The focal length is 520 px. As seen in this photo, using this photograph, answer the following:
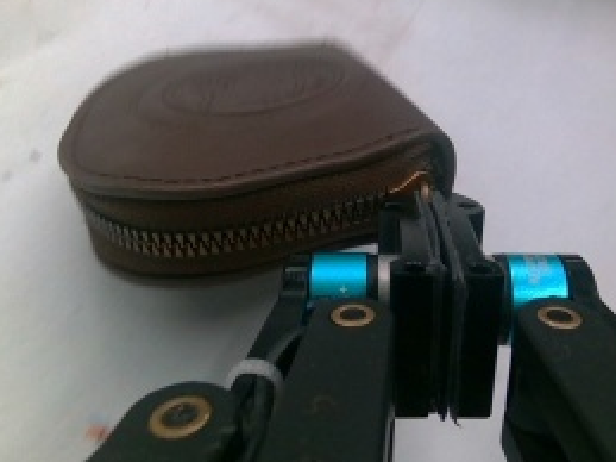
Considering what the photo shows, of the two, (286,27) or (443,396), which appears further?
(286,27)

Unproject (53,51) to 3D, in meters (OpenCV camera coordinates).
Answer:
(-0.099, -0.071, 0.218)

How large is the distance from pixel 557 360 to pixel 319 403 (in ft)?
0.10

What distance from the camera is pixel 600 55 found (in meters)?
0.28

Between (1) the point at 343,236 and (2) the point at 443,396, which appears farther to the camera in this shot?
(1) the point at 343,236

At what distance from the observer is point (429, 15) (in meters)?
0.28

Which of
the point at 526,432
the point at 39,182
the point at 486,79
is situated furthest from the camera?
the point at 486,79

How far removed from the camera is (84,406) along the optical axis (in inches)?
5.32

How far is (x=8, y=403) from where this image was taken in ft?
0.44

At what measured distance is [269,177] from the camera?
0.11m

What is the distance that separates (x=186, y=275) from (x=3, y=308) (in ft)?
0.20

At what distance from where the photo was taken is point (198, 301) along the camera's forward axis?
0.16 metres

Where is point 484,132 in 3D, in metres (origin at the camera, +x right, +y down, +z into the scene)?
(0.079, -0.044, 0.222)

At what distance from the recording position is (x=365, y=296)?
8.7cm

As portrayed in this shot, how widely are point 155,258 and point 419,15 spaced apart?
21.7 centimetres

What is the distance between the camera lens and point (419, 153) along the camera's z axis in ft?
0.42

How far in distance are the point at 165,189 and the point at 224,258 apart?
0.068ft
